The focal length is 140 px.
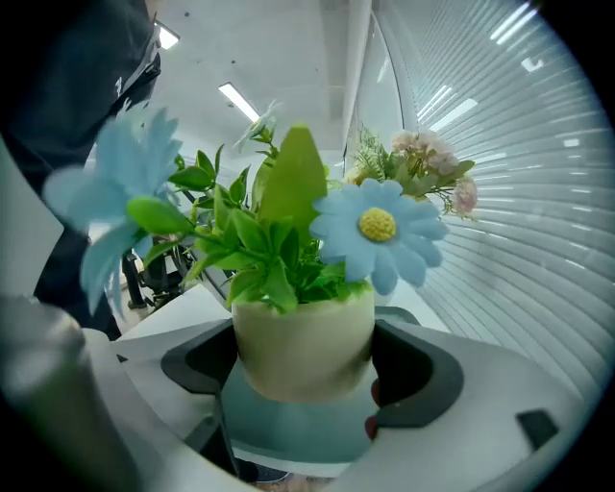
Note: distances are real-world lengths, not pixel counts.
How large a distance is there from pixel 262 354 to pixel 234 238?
0.217 ft

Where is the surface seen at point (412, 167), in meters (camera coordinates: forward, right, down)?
(0.179, 0.157, -0.116)

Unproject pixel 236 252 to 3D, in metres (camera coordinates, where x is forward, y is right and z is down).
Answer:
(0.069, -0.037, 0.004)

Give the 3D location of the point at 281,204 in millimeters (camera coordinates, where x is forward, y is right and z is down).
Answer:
(74, -15, -21)

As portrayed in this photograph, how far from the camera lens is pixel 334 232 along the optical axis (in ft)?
0.234

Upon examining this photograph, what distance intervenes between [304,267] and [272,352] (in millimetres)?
50

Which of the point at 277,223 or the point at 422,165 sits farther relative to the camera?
the point at 422,165

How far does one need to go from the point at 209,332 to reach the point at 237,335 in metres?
0.018

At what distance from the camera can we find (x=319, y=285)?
0.256 feet

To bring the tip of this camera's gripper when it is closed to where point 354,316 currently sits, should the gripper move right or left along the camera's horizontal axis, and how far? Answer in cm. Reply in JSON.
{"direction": "right", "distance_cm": 3.1}

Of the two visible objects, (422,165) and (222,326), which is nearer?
(222,326)

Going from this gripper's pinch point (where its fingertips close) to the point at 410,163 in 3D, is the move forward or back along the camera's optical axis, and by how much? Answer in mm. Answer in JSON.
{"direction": "forward", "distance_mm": 73}

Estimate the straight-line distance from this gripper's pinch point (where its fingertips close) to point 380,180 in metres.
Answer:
0.213

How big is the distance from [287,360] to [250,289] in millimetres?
44

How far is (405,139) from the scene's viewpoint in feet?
0.575

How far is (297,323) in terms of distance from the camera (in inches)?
2.56

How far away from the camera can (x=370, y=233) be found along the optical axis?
71 millimetres

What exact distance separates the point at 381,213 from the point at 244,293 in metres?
0.085

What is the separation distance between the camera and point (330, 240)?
0.070 m

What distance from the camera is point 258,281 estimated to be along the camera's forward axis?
0.072 meters

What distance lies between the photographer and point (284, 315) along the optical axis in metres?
0.066

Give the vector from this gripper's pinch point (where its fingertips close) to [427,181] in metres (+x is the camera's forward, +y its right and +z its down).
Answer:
(0.066, 0.183, -0.147)

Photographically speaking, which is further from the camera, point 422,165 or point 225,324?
point 422,165

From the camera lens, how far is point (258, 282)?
7.3cm
